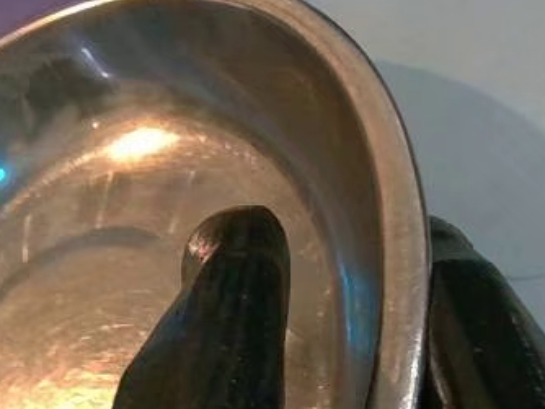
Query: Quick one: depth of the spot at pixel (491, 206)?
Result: about 4.4 in
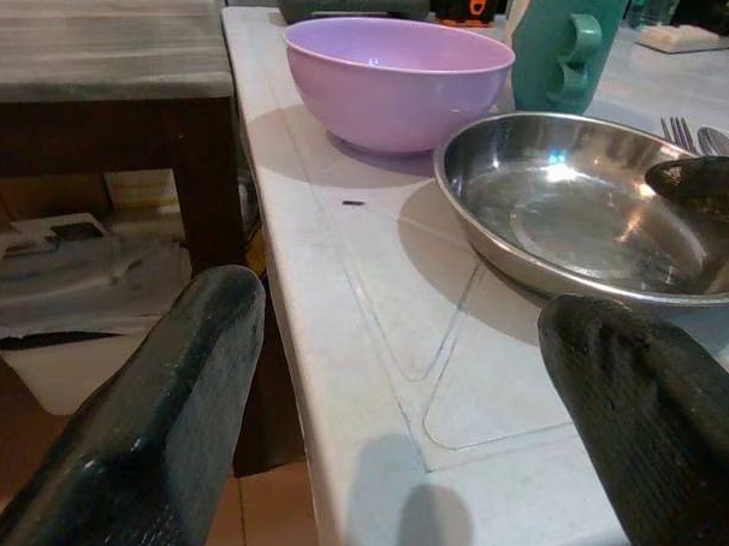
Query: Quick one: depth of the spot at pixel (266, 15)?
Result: about 26.4 in
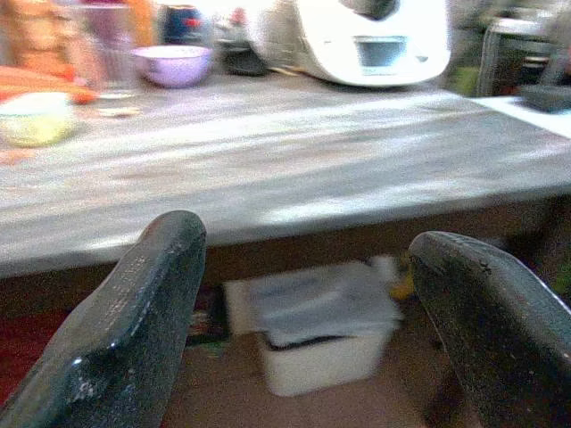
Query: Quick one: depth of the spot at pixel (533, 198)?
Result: about 14.5 in
